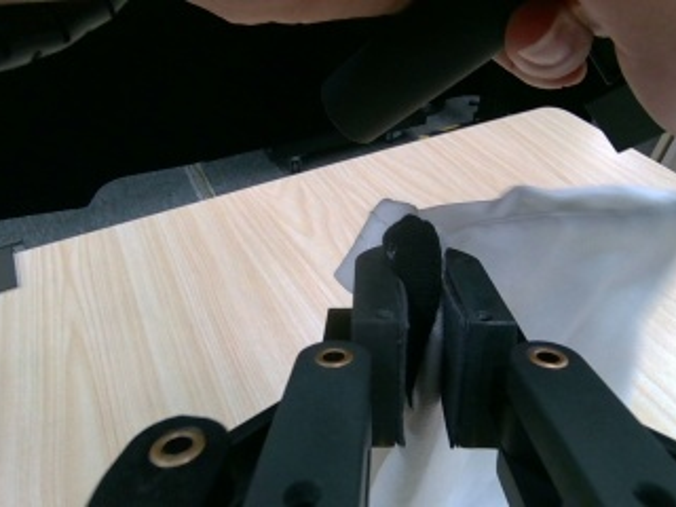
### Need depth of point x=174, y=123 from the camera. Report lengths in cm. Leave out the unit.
136.4

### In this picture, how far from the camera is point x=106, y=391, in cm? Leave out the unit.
27.1

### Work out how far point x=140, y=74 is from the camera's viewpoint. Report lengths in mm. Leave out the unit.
1238

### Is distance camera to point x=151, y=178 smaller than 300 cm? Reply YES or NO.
YES

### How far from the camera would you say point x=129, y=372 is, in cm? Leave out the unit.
28.0

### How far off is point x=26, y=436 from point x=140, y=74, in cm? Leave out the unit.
118.9

